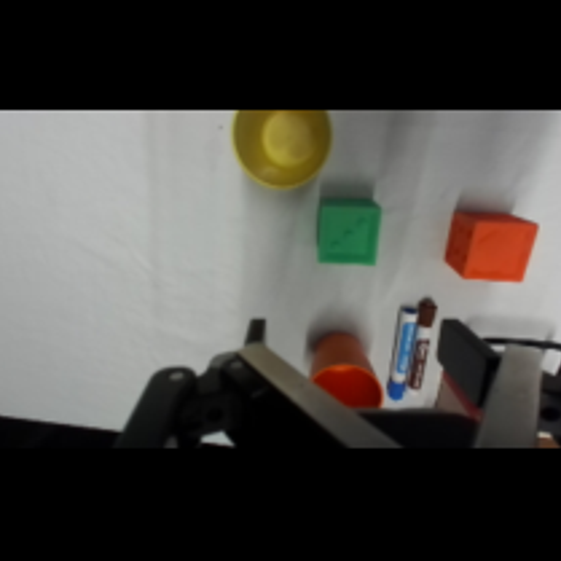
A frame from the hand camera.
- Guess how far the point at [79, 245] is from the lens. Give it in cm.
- 39.0cm
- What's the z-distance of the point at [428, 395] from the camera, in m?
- 0.414m
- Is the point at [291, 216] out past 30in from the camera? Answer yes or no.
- no
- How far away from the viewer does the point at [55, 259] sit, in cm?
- 39.9cm
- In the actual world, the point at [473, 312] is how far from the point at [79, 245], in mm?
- 468mm
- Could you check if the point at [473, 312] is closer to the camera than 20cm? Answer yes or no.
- no
